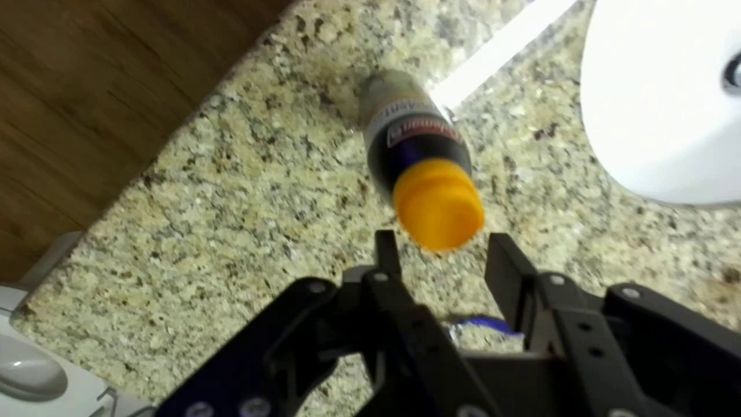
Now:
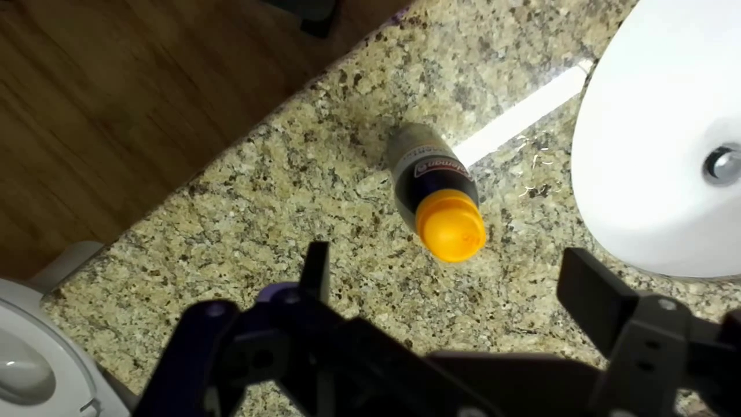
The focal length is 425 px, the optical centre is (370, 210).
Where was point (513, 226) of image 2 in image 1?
[518, 174]
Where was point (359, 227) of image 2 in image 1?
[344, 197]
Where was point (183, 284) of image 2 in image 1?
[160, 282]
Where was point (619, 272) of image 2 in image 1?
[639, 209]
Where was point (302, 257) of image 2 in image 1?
[286, 237]
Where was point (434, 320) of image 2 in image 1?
[439, 283]
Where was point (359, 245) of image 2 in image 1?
[347, 216]
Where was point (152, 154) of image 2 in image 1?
[122, 134]
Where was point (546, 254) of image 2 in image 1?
[557, 200]
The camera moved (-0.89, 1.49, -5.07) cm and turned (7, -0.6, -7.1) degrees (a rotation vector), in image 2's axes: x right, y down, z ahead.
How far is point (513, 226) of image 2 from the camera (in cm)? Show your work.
Same point in image 1: (518, 174)
Lens distortion: small
Corrected for the turn = (518, 174) rotated by (-7, 0.6, 7.1) degrees = (523, 245)
Parallax in y = 245 - 226 = 19 px
Pixels from centre = 245 - 210 = 35 px
Depth = (focal length * move down - pixels from centre * move ahead) / parallax = (425 * 1.49 - 35 * (-5.07)) / 19 = (633.25 - (-177.45)) / 19 = 810.7 / 19 = 42.7 cm
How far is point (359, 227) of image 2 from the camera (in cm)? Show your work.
Same point in image 1: (344, 197)
Lens distortion: small
Corrected for the turn = (344, 197) rotated by (-7, 0.6, 7.1) degrees = (347, 246)
Parallax in y = 246 - 227 = 19 px
Pixels from centre = 246 - 210 = 36 px
Depth = (focal length * move down - pixels from centre * move ahead) / parallax = (425 * 1.49 - 36 * (-5.07)) / 19 = (633.25 - (-182.52)) / 19 = 815.77 / 19 = 42.9 cm
